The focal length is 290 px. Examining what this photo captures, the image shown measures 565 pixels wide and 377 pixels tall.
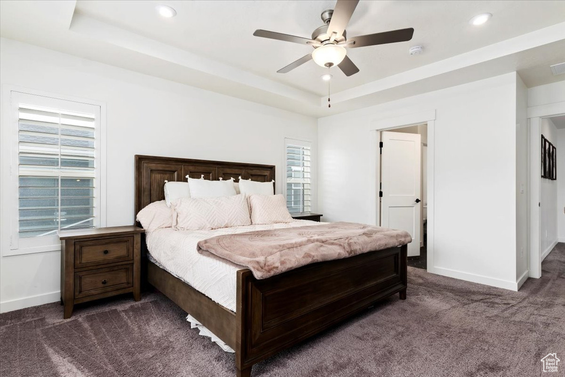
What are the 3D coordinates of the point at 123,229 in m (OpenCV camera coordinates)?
(-1.65, 0.42, 2.99)

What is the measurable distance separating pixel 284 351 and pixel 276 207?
188 centimetres

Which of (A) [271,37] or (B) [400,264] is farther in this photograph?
(B) [400,264]

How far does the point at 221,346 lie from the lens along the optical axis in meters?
1.96

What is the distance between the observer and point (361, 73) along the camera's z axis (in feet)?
12.4

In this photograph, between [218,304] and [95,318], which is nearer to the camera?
[218,304]

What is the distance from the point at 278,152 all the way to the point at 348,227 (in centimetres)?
229

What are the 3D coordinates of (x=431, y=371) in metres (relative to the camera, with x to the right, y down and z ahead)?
(0.94, 1.16, 1.82)

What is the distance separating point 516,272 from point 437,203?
1.14 meters

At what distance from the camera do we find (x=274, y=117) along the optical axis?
4828 millimetres

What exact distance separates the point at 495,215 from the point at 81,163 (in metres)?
4.70

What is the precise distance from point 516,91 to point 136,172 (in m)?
4.46

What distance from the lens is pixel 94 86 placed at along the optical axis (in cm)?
311

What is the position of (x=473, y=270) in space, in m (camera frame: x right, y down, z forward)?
(2.39, 1.03, 3.61)

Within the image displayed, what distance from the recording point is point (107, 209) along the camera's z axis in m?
3.18

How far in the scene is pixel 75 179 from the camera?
117 inches

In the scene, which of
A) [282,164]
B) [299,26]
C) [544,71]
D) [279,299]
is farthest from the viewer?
[282,164]

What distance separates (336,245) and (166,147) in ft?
8.33

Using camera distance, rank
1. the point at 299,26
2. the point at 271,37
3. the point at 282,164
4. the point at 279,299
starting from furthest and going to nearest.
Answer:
the point at 282,164 > the point at 299,26 > the point at 271,37 > the point at 279,299

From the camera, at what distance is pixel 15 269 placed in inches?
106

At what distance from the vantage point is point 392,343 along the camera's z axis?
2.16 metres

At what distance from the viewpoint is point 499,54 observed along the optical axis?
2.94 m

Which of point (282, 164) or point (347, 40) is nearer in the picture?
point (347, 40)
